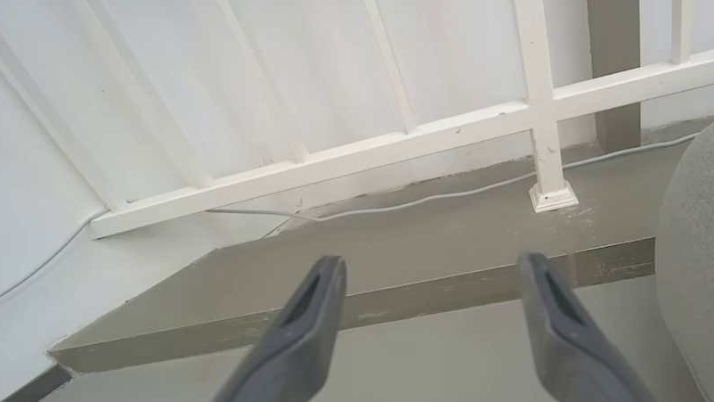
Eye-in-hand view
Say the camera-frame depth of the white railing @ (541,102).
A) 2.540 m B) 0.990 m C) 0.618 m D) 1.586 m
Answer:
C
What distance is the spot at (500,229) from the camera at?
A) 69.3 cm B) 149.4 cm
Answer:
A
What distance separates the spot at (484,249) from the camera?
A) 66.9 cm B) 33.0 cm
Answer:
A
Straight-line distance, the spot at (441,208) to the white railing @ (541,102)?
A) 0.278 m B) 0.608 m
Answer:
A
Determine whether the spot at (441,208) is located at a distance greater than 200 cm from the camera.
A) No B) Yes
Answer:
A
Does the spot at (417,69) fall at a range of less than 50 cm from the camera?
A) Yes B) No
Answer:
B
